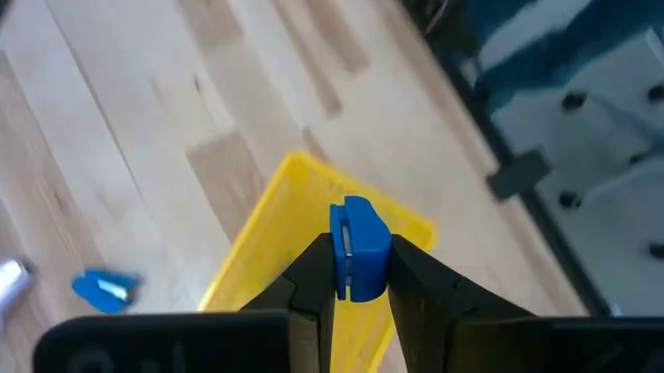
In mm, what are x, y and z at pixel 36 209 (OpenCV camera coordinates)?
(-221, 15, 248)

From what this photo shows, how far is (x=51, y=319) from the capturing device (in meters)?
0.237

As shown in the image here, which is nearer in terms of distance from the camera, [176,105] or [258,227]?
[258,227]

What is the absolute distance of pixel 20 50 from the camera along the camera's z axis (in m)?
0.265

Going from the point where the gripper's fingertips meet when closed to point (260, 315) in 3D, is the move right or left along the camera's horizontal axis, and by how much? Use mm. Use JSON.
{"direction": "left", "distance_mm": 18}

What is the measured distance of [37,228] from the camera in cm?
24.6

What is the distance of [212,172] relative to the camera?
0.878 feet

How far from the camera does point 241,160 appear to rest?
10.71 inches

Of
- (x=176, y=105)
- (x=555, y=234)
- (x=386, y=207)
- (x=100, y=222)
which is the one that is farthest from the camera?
(x=555, y=234)

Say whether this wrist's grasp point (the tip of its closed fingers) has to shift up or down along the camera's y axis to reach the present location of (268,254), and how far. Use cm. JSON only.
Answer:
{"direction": "down", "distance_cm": 3.1}

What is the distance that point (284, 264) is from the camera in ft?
0.857

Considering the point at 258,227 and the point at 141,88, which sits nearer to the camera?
the point at 258,227

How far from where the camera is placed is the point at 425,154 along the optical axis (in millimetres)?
292

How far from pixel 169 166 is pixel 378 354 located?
0.677 feet

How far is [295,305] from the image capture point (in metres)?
0.062

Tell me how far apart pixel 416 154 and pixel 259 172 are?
134mm

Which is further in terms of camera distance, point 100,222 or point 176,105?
point 176,105

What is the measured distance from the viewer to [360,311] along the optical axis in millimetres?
253

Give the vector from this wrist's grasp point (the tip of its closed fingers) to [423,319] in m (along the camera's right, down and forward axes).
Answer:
(0.009, 0.009, -0.038)

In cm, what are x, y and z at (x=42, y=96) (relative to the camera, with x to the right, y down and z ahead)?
(-22.9, -7.3, 26.1)

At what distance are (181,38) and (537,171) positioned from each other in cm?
32.9

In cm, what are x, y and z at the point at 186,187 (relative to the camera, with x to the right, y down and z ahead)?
(-11.6, -0.2, 26.4)

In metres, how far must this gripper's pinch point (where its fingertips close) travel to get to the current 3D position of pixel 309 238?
0.161

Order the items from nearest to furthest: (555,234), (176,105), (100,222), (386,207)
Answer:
(386,207)
(100,222)
(176,105)
(555,234)

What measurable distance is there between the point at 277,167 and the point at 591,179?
93.4cm

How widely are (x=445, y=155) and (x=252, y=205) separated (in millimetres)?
170
